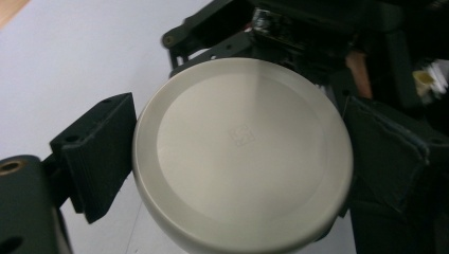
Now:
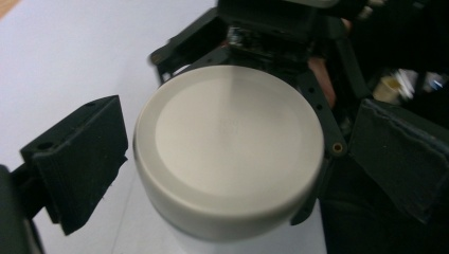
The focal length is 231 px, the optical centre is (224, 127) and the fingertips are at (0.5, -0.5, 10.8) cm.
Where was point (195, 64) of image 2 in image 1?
[213, 49]
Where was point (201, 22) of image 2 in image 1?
[223, 1]
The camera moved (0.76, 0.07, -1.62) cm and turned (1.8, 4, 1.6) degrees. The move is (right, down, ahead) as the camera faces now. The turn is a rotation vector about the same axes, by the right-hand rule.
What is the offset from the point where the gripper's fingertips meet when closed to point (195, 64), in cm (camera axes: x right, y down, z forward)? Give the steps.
Same point in image 1: (213, 49)
Lens distortion: small
With the camera's turn undone = (213, 49) rotated by (-1.8, -4, -1.6) degrees = (195, 57)
Parallax in y = 57 - 64 = -7 px, too small to triangulate
Estimated depth ≈ 14.2 cm
Right of the camera = (x - centre x) · depth / focal length = (195 - 224) · 14.2 / 231 = -1.8 cm
Down from the camera = (y - centre y) · depth / focal length = (64 - 127) · 14.2 / 231 = -3.9 cm
Offset = (right, down, depth) - fingertips = (-1.8, -3.9, 14.2) - (0.5, -0.5, 10.8) = (-2.3, -3.4, 3.4) cm
Between the fingers? no
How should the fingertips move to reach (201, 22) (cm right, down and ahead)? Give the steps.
Same point in image 1: (223, 1)
Lens distortion: small
With the camera's turn undone = (223, 1) rotated by (-1.8, -4, -1.6) degrees = (204, 10)
Parallax in y = 10 - 22 = -12 px
Pixels from centre = 10 - 127 = -117 px
Depth = (focal length · move down - pixels from centre · move ahead) / parallax = (231 · 0.07 - (-117) · (-1.62)) / (-12) = (16.17 - 189.54) / (-12) = -173.37 / (-12) = 14.4 cm
Right of the camera = (x - centre x) · depth / focal length = (201 - 224) · 14.4 / 231 = -1.4 cm
Down from the camera = (y - centre y) · depth / focal length = (22 - 127) · 14.4 / 231 = -6.5 cm
Offset = (right, down, depth) - fingertips = (-1.4, -6.5, 14.4) - (0.5, -0.5, 10.8) = (-1.9, -6.0, 3.6) cm
Between the fingers? no
